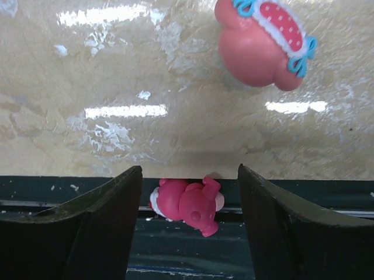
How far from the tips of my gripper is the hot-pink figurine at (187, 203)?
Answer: approximately 4.2 cm
